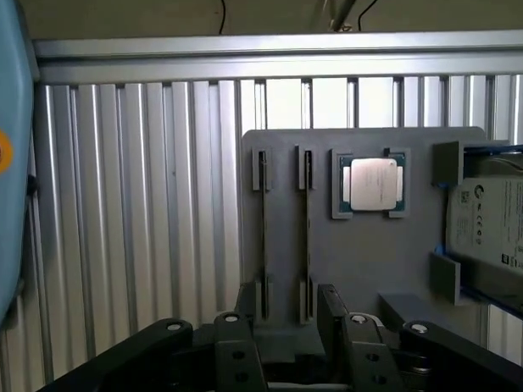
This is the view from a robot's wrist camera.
Looking through the camera, the ram near (308, 236) is about 11 in away.
Looking through the camera, pixel (304, 181) is about 10 in away.
Looking through the camera, the hard drive near (494, 220) is about 9 in away.
Looking through the camera, the slatted worktop near (142, 228) is about 12 in away.
Looking through the camera, the CPU near (372, 184) is about 11 in away.
Looking through the camera, the grey holder near (388, 261) is about 11 in away.
Relative to the camera, pixel (465, 325) sits at a depth of 12 in.
Taking depth into account, the slatted worktop near (142, 228) and the grey holder near (388, 261) are 9 in apart.
